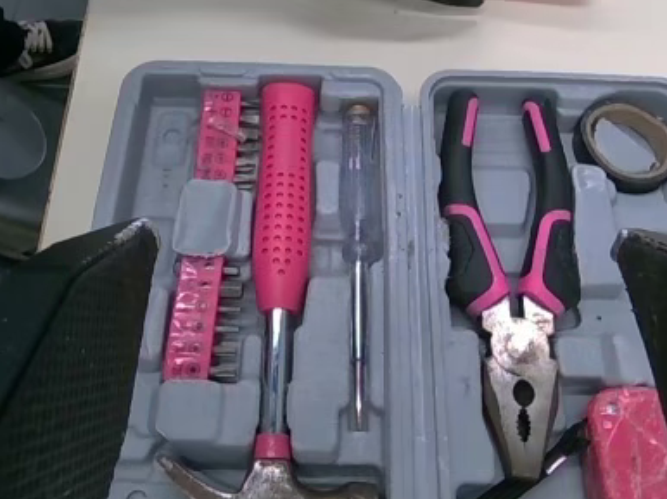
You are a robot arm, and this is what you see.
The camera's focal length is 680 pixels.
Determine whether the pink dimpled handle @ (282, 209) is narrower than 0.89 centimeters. No.
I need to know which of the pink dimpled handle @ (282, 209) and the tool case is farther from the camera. pink dimpled handle
